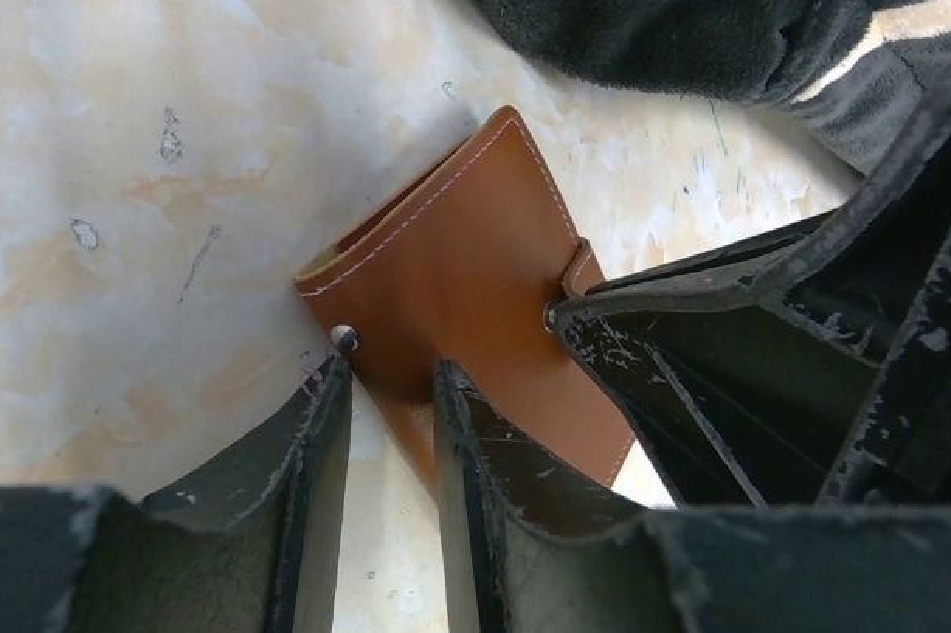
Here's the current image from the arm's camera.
Q: How far forward, along the gripper's axis, is the wallet near column 436, row 281 from the tips of the jaws? Give it in mm.
A: about 18 millimetres
Q: Compute the lateral displacement of the wallet near column 436, row 281 from the center of the fingertips. Give it in mm.
A: 11 millimetres right
